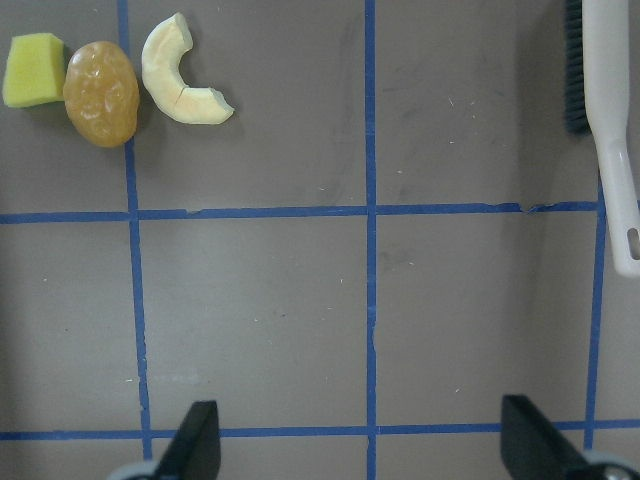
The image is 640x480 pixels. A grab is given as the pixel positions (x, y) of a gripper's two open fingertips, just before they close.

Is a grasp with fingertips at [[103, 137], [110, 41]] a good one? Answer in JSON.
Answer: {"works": false, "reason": "finger_hits_object"}

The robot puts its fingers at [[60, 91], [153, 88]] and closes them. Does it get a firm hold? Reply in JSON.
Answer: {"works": true}

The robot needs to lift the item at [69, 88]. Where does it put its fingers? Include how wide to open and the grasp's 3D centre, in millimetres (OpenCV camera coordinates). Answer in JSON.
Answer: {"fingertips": [[61, 91], [153, 89]], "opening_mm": 88, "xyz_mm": [-202, -143, 438]}

